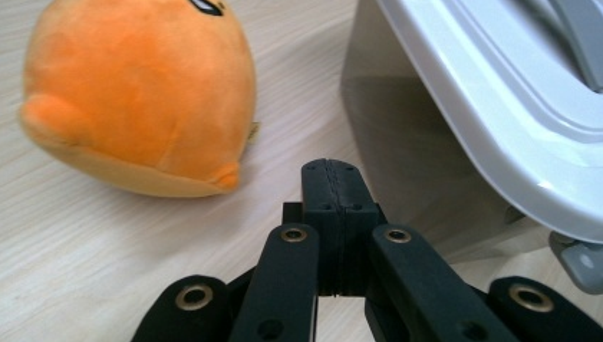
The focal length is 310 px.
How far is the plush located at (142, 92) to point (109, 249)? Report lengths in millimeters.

~109 mm

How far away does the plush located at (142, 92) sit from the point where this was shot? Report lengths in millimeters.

Roughly 152 mm from the viewpoint.

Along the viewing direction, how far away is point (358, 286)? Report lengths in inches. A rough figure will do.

The camera is 3 in from point (358, 286).

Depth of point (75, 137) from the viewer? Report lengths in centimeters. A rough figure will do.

14 cm from the camera.

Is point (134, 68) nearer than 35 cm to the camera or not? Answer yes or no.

yes

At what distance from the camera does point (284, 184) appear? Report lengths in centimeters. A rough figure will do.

Looks like 24 cm.

